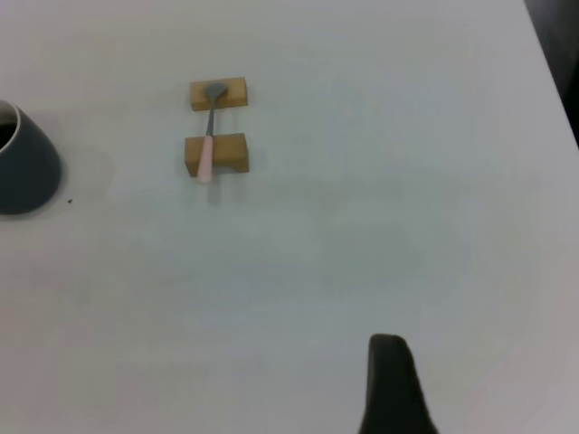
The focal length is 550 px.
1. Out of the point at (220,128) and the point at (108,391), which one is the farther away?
The point at (220,128)
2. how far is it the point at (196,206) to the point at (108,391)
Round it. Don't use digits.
Nineteen centimetres
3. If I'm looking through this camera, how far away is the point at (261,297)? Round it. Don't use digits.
Fifty centimetres
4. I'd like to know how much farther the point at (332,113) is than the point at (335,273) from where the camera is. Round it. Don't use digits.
Nine centimetres
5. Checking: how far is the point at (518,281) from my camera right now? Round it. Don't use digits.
Forty-nine centimetres
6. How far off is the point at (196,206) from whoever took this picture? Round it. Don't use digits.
Fifty-five centimetres
